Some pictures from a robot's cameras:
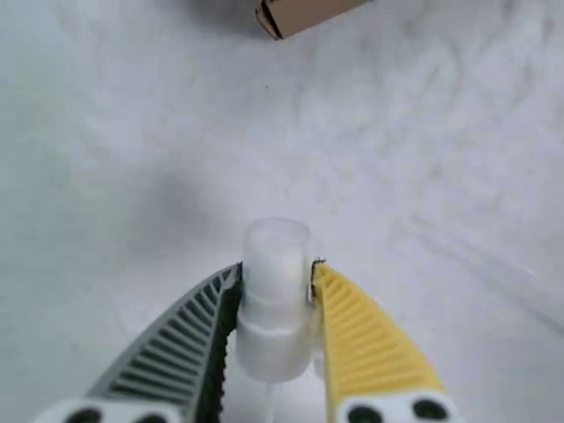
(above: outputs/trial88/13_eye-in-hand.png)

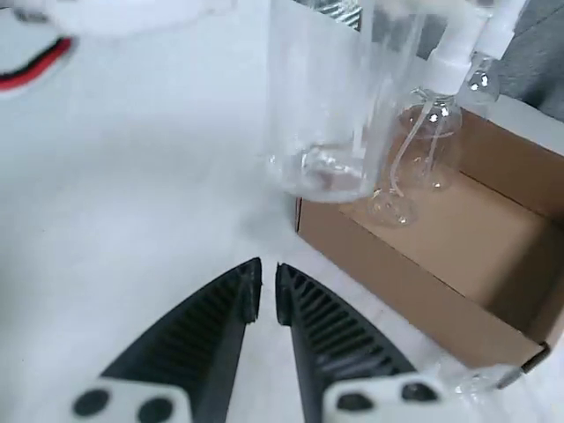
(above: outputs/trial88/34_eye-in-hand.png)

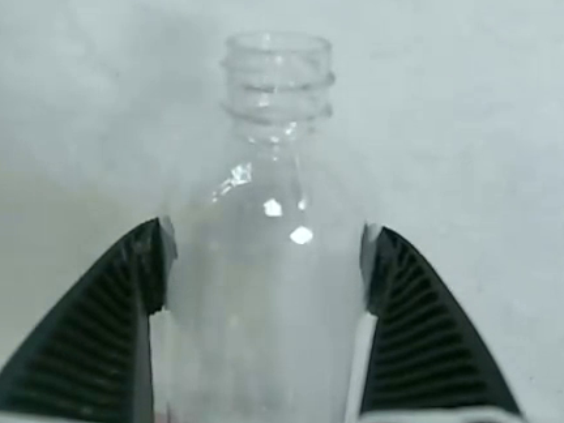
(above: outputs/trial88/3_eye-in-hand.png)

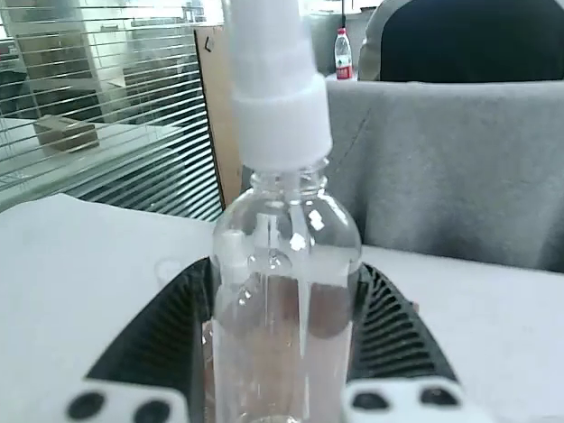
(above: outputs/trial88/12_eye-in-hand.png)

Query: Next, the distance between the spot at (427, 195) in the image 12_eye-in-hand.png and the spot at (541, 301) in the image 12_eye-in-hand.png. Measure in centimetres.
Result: 16.7 centimeters
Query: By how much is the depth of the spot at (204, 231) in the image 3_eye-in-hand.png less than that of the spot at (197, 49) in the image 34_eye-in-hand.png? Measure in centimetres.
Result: 31.0 centimeters
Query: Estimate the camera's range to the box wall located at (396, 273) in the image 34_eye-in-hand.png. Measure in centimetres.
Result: 24.4 centimeters
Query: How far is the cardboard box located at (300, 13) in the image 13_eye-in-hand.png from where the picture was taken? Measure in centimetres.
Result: 17.7 centimeters
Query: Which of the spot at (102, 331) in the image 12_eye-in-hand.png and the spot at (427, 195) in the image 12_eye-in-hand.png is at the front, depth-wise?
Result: the spot at (102, 331) in the image 12_eye-in-hand.png
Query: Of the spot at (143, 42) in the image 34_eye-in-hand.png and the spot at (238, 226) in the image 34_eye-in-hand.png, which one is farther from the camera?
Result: the spot at (143, 42) in the image 34_eye-in-hand.png
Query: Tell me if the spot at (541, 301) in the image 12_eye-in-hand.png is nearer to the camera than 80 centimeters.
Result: yes
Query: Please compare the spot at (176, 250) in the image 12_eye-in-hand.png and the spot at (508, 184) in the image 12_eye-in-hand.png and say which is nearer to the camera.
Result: the spot at (508, 184) in the image 12_eye-in-hand.png
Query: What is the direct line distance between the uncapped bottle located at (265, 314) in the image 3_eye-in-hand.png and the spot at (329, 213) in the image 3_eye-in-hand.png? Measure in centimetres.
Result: 3.2 centimeters
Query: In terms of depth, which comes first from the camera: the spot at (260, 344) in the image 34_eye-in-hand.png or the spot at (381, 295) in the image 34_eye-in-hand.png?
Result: the spot at (260, 344) in the image 34_eye-in-hand.png
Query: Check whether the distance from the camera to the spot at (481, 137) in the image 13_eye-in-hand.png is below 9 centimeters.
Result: no
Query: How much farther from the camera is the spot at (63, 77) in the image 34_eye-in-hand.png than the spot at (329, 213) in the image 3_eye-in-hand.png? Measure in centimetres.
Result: 24.6 centimeters
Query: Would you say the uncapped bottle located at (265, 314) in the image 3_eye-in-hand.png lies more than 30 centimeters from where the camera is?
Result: no
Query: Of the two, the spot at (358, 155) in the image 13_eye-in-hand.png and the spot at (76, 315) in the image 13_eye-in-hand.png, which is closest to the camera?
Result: the spot at (358, 155) in the image 13_eye-in-hand.png
